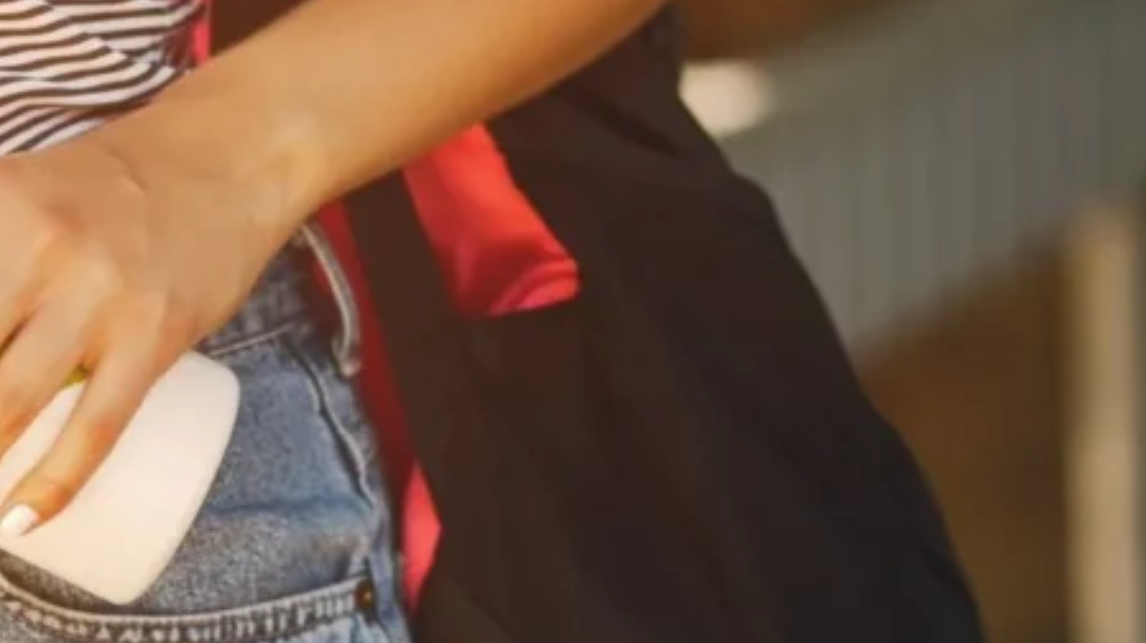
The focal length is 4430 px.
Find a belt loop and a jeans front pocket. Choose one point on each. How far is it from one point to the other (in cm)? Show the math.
Belt loop: at (338, 299), depth ≈ 132.3 cm
Jeans front pocket: at (243, 529), depth ≈ 126.4 cm
Difference across the image ≈ 7.5 cm
Depth difference = 132.3 - 126.4 = 5.9 cm
Distance = √(difference across the image² + depth difference²) = √(7.5² + 5.9²) = 9.5 cm
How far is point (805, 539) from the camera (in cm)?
140.2
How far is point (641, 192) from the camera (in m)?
1.390
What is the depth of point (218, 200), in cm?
119.3
